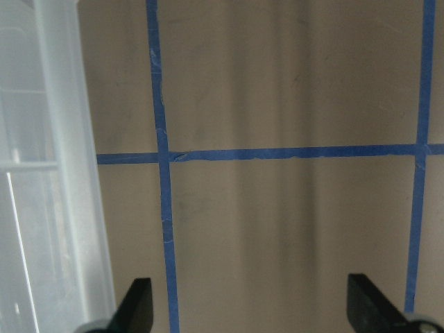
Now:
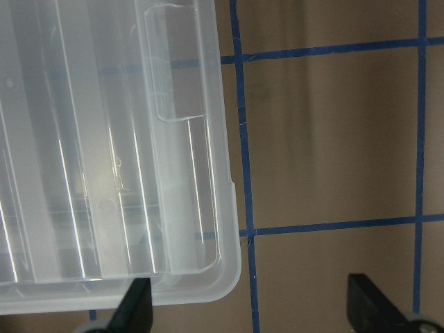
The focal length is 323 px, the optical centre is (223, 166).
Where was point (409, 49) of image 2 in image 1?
[404, 158]
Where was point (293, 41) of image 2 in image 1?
[239, 139]
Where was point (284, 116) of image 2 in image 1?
[224, 235]
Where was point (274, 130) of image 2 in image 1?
[211, 252]
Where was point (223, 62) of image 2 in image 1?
[142, 160]
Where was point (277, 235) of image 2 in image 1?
out of view
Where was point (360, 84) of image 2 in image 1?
[331, 200]
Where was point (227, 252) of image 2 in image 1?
out of view
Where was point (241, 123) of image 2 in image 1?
[166, 240]
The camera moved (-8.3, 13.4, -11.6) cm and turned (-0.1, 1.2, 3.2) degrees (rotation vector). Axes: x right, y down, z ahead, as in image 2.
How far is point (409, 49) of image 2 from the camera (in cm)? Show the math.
Same point in image 1: (404, 158)
Lens distortion: small
With the camera's turn undone = (404, 158) rotated by (0.1, -1.2, -3.2) degrees = (394, 148)
Shift in y = 148 - 49 = 99 px
Pixels from centre = 148 - 166 = -18 px
Depth = (focal length × move down - pixels from centre × move ahead) / shift = (323 × 13.4 - (-18) × (-11.6)) / 99 = (4328.2 - 208.8) / 99 = 4119.4 / 99 = 41.6 cm
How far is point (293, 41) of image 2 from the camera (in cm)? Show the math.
Same point in image 1: (239, 139)
Lens distortion: small
With the camera's turn undone = (239, 139) rotated by (0.1, -1.2, -3.2) degrees = (231, 138)
Shift in y = 138 - 41 = 97 px
Pixels from centre = 138 - 166 = -28 px
Depth = (focal length × move down - pixels from centre × move ahead) / shift = (323 × 13.4 - (-28) × (-11.6)) / 97 = (4328.2 - 324.8) / 97 = 4003.4 / 97 = 41.3 cm
